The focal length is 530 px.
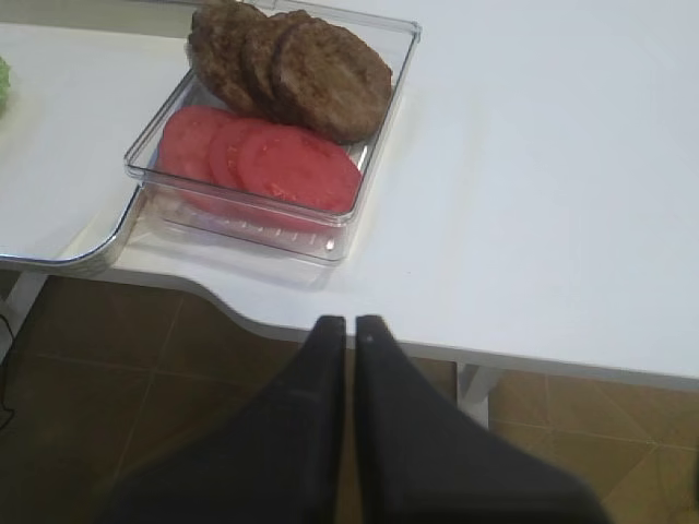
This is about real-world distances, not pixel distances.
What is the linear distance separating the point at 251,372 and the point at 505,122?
0.906 metres

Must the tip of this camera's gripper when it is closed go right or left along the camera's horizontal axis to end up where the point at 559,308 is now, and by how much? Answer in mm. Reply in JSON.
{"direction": "right", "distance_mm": 119}

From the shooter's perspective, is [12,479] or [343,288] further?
[12,479]

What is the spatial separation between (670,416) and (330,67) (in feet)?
3.748

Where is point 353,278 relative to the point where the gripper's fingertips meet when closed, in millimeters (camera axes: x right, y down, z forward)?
(1, -5, 193)

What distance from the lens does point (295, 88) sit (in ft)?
1.123

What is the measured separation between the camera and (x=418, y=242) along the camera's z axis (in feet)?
1.091

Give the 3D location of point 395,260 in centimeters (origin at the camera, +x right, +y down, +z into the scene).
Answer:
(2.6, 0.9, 32.4)

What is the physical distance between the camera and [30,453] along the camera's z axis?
105.4 centimetres

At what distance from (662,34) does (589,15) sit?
6.5 centimetres

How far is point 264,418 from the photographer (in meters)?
0.074

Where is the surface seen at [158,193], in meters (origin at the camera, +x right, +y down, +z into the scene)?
(-0.114, -0.030, 0.315)

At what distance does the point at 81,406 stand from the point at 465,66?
1.052 meters

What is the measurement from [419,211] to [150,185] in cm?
16.5

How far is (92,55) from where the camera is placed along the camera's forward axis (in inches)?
16.92

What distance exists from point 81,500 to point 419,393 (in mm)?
1149

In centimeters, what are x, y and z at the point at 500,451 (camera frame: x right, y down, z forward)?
(1.8, 2.5, 6.4)

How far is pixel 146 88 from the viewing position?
0.407 m

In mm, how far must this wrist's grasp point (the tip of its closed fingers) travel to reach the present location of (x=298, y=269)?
198

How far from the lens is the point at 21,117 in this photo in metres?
0.384

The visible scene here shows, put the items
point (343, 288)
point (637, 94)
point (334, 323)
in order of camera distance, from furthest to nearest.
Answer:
point (637, 94) → point (343, 288) → point (334, 323)

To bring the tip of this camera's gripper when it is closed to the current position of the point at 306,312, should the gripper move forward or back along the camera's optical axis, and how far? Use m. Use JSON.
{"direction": "forward", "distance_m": 0.178}

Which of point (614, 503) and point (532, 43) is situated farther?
point (614, 503)

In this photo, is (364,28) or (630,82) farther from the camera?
(630,82)

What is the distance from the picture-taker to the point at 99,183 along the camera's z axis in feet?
1.144

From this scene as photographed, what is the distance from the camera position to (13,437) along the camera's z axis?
107.2cm

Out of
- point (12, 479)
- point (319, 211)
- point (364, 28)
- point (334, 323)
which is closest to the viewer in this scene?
point (334, 323)
